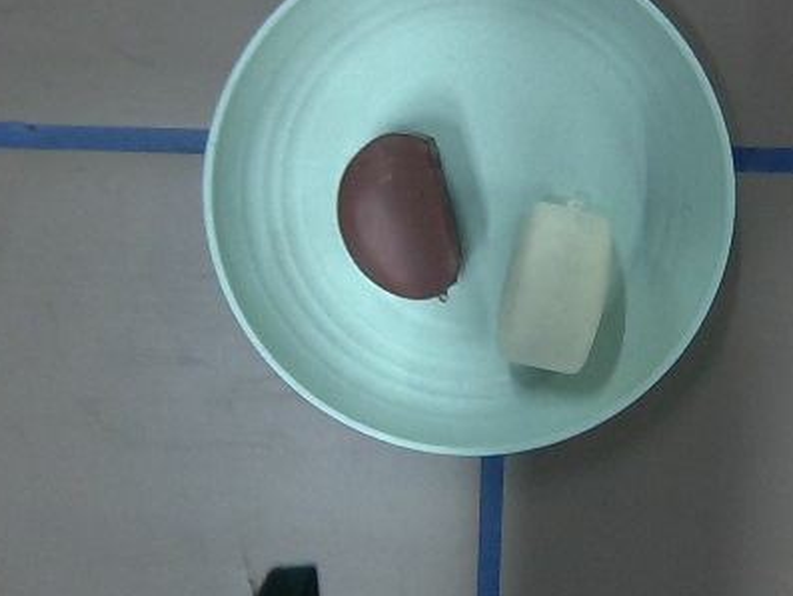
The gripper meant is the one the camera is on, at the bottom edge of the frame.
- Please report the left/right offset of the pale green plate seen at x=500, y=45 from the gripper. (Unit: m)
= 0.022 left
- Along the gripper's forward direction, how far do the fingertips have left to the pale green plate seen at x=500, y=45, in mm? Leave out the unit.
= 212
